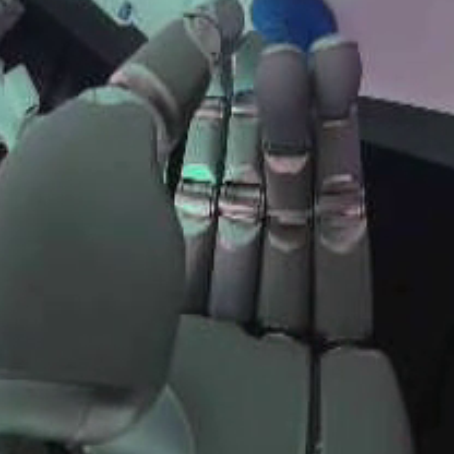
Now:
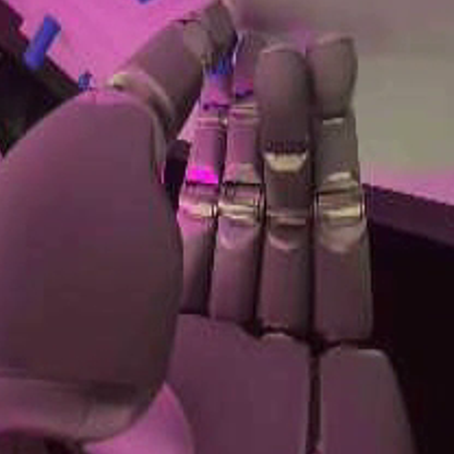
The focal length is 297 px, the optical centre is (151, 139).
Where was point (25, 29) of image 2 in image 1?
out of view
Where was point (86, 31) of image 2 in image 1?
out of view
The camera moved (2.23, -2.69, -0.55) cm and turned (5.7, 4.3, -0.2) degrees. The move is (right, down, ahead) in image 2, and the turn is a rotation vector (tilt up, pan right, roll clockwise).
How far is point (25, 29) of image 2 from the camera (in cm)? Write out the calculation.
Same point in image 1: out of view, so can't triangulate
Depth: about 32.0 cm
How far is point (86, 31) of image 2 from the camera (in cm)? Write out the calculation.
Same point in image 1: out of view, so can't triangulate
Depth: about 23.1 cm
